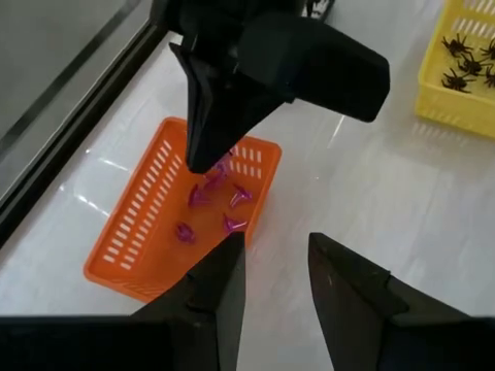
Query: With col = int(2 * x / width), which index would the yellow basket near column 493, row 112 get, column 0 or column 1?
Result: column 1
Query: Which side edge, left or right, could the orange basket near column 139, row 261 reach only after the longer sideways trip?
Result: right
Query: If the photo were mistakenly rotated 180 degrees and then flipped left-to-right, which side of centre would the orange basket near column 139, row 261 be on, left or right?
Result: left
